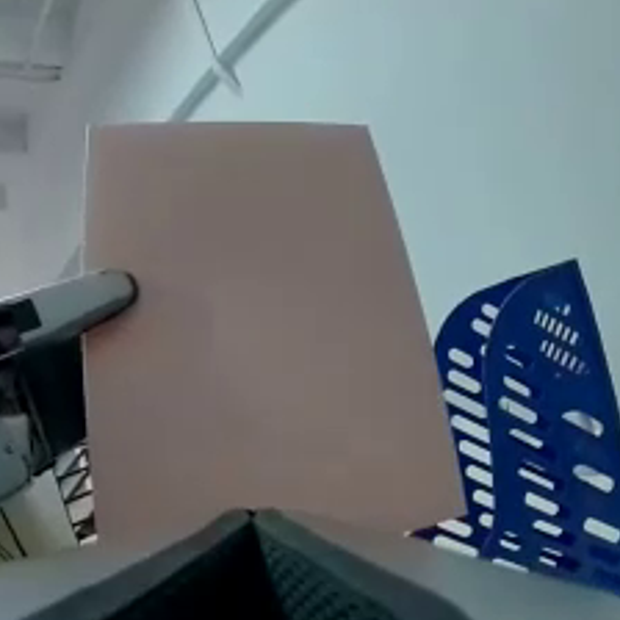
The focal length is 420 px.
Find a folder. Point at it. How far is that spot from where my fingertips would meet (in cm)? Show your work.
Where the fingertips would meet: pixel (237, 490), depth ≈ 10.7 cm
Folder: pixel (250, 322), depth ≈ 25.8 cm
Ahead = object depth − fingertip depth = 25.8 − 10.7 = 15.1 cm
Right of the fingertips ≈ -0.1 cm
Down from the fingertips ≈ -3.5 cm
Distance = √(ahead² + right² + down²) = √(15.1² + (-0.1)² + (-3.5)²) = 15.5 cm
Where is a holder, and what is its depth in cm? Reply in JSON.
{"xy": [549, 411], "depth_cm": 25.3}
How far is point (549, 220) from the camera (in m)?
0.800
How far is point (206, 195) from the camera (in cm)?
28.0
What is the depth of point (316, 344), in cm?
25.9
